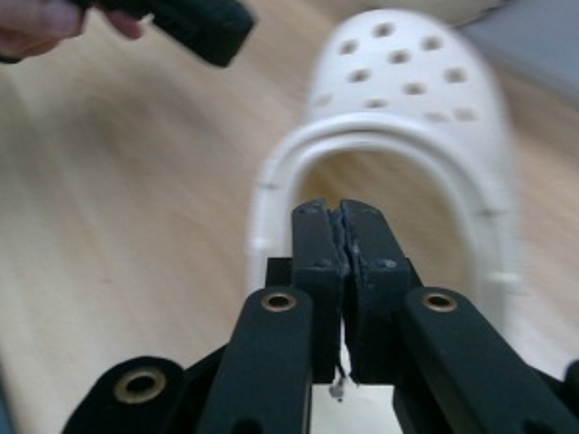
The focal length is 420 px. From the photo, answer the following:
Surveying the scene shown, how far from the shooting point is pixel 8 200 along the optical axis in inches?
11.90

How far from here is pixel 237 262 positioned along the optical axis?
235mm

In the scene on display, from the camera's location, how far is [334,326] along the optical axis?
3.11 inches

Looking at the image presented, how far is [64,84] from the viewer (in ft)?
1.154

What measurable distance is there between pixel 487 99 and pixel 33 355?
268mm

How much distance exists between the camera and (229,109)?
11.49 inches

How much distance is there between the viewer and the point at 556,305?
0.186 m

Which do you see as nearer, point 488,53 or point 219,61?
point 219,61

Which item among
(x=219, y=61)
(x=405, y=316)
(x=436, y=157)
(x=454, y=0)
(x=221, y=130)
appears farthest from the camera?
(x=221, y=130)

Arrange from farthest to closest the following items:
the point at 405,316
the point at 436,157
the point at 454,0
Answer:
the point at 454,0, the point at 436,157, the point at 405,316

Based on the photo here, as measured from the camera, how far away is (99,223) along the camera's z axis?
27.1 cm

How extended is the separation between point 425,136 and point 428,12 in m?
0.161

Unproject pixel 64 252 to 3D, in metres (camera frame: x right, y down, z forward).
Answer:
(-0.141, 0.022, 0.267)

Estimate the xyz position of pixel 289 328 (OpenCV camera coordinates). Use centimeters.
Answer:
(0.0, 1.7, 6.5)

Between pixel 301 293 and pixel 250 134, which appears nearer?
pixel 301 293

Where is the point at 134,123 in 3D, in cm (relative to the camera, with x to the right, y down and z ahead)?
(-11.3, -6.9, 30.8)

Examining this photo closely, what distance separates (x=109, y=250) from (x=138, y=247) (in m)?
0.020

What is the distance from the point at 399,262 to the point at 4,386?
25.1 cm

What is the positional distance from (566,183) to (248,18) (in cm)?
17.8

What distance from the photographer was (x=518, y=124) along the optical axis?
23.3 centimetres

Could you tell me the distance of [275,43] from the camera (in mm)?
313

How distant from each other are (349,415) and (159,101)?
248 millimetres

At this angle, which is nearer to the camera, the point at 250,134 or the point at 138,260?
the point at 138,260
